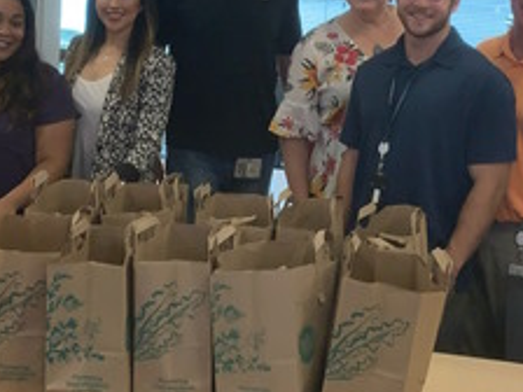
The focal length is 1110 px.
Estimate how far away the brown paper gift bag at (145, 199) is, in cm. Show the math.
Edges: (96, 200), (187, 197)
Actual size ≈ 19.8 cm
Size in pixels = sqrt((187 - 96)^2 + (200 - 197)^2) = 91 px
Depth = focal length * actual size / size in pixels = 1110 * 19.8 / 91 = 241.5 cm
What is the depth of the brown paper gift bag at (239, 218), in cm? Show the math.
Edges: (194, 214), (275, 218)
Actual size ≈ 17.1 cm
Size in pixels = sqrt((275 - 194)^2 + (218 - 214)^2) = 81 px
Depth = focal length * actual size / size in pixels = 1110 * 17.1 / 81 = 234.3 cm
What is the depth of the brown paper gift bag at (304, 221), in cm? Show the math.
Edges: (274, 226), (341, 226)
Actual size ≈ 14.2 cm
Size in pixels = 341 - 274 = 67 px
Depth = focal length * actual size / size in pixels = 1110 * 14.2 / 67 = 235.3 cm
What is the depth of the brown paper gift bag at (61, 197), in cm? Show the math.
Edges: (24, 212), (97, 211)
Actual size ≈ 15.8 cm
Size in pixels = sqrt((97 - 24)^2 + (212 - 211)^2) = 73 px
Depth = focal length * actual size / size in pixels = 1110 * 15.8 / 73 = 240.2 cm
